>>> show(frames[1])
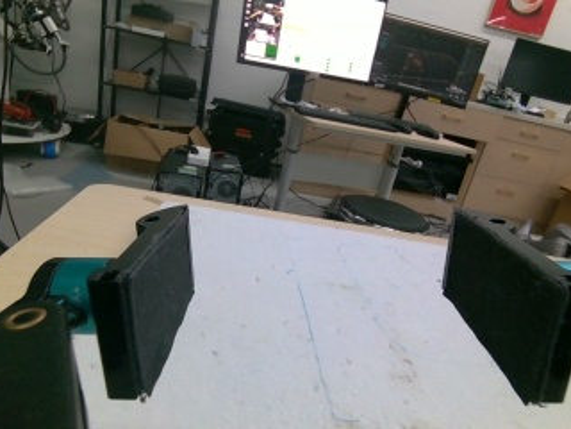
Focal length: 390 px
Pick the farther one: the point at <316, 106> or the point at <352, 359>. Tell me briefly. The point at <316, 106> is further away.
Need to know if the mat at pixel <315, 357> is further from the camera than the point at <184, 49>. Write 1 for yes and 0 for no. 0
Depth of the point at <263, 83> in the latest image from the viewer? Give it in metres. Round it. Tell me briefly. About 2.9 m.
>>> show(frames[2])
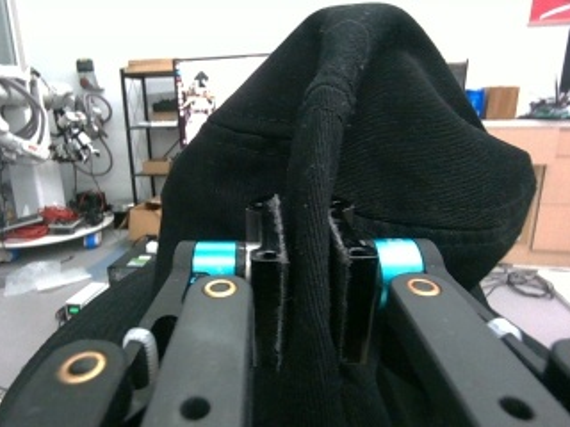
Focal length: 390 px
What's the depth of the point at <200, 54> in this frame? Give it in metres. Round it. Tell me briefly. It's about 2.9 m away.
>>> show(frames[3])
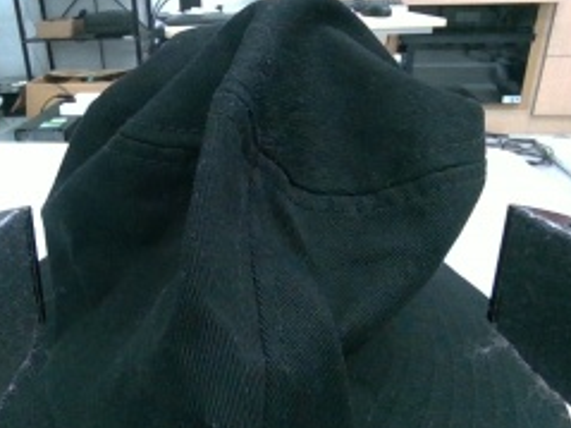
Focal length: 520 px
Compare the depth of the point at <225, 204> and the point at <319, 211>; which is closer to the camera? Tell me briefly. The point at <225, 204>, by the look of it.
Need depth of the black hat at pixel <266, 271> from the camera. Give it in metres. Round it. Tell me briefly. About 0.1 m from the camera.
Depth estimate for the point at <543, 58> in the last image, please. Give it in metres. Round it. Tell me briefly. Maybe 2.5 m.
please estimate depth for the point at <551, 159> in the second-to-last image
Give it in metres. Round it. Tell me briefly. Depth: 2.2 m.
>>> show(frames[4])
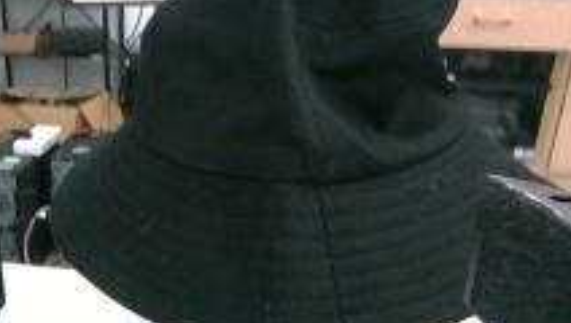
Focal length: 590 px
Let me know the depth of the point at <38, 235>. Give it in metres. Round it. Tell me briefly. 1.6 m.
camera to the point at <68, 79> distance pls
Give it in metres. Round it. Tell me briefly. Its depth is about 3.1 m.
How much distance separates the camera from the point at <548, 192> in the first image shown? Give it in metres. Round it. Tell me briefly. Close to 2.8 m.
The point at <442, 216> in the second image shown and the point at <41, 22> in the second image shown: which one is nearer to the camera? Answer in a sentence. The point at <442, 216> in the second image shown is closest.
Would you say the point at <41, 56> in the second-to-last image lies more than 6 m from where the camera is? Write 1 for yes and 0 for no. 0
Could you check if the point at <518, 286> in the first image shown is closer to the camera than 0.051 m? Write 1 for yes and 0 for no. 0
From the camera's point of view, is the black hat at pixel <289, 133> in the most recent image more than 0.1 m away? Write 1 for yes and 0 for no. 1
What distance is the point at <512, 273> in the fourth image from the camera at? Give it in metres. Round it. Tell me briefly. It's roughly 0.1 m from the lens.
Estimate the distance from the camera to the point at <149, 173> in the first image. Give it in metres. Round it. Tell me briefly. 2.5 m or so.
